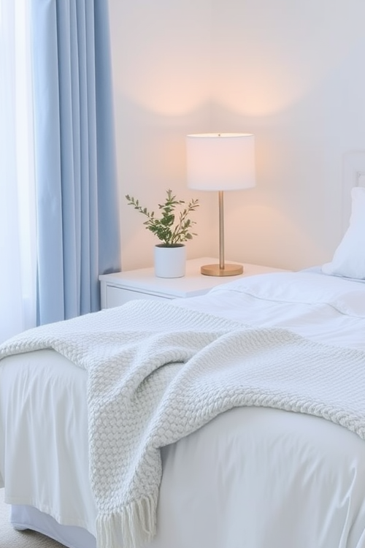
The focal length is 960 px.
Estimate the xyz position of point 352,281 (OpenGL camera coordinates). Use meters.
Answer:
(0.61, -0.03, -3.41)

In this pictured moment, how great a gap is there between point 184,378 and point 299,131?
230 centimetres

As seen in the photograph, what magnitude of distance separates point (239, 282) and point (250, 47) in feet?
5.13

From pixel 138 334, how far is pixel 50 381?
0.93ft

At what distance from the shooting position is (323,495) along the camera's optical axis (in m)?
1.90

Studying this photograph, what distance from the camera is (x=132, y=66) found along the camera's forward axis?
4.29 meters

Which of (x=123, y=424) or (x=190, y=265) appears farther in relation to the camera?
(x=190, y=265)

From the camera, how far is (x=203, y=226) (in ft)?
15.7

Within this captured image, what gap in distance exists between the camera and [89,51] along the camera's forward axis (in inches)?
154

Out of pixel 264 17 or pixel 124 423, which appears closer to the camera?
pixel 124 423

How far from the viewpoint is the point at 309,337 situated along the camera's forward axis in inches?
103

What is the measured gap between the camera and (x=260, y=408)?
210 centimetres

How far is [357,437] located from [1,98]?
7.60 ft

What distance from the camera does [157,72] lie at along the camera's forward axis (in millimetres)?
4403

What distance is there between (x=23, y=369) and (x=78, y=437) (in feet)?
0.96

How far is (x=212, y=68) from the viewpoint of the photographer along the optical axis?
465 cm

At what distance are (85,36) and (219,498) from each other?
2.34m

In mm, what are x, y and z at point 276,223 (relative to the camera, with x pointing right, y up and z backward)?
(438, 237, -4479)

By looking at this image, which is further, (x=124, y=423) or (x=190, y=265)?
(x=190, y=265)

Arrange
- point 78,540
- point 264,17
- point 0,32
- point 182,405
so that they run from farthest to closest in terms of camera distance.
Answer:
point 264,17 > point 0,32 > point 78,540 > point 182,405

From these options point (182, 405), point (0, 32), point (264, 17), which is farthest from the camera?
point (264, 17)

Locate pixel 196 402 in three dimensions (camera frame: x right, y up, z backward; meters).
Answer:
(0.03, -0.29, -2.16)

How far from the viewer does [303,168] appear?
4322mm
